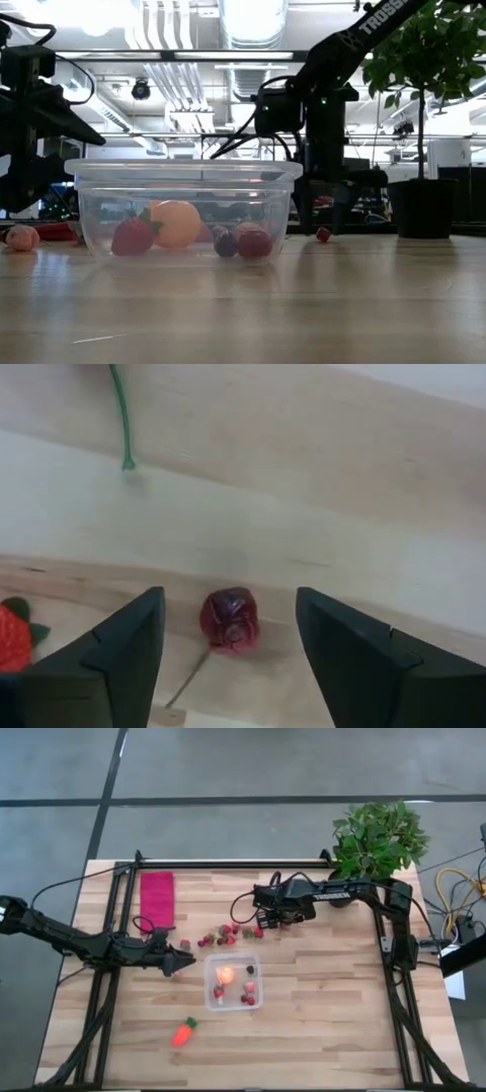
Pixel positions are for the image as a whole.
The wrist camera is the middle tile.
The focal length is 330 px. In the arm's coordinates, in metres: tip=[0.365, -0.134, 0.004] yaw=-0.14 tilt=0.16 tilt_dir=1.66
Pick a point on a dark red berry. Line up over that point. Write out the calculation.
Dark red berry: at (230, 618)
Where the gripper would land: (240, 593)
Error right in the picture: about -0.004 m
Error up in the picture: about -0.008 m
Picture right, in the arm's axes = (cos(yaw), sin(yaw)) = (cos(-0.14), sin(-0.14)) = (0.990, -0.140)
Picture up, in the arm's axes = (-sin(yaw), cos(yaw)) = (0.140, 0.990)
Move = error right * picture right + error up * picture up = -0.004 * (0.990, -0.140) + (-0.008) * (0.140, 0.990) = (-0.005, -0.007) m
Goal = tip + move = (0.365, -0.134) + (-0.005, -0.007) = (0.360, -0.141) m
Distance to move = sqrt((-0.005)^2 + (-0.007)^2) = 0.009 m
Lined up before the move (within 0.02 m)? 0.009 < 0.02, so yes
